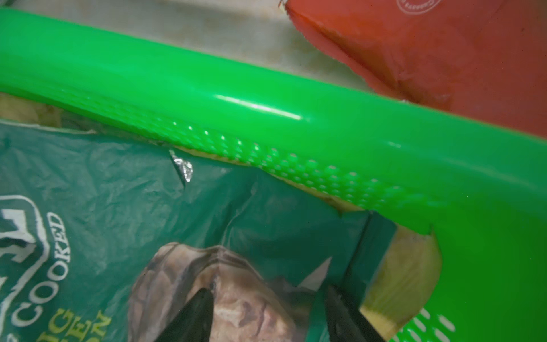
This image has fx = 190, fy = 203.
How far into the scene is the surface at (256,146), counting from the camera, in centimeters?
7.9 cm.
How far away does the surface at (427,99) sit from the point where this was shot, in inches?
4.4 in.
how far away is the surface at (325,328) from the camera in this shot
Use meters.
0.097 m.
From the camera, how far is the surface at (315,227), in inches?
3.7 in.
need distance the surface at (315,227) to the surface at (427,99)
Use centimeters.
9.8 cm.
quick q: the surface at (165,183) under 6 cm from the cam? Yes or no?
No.
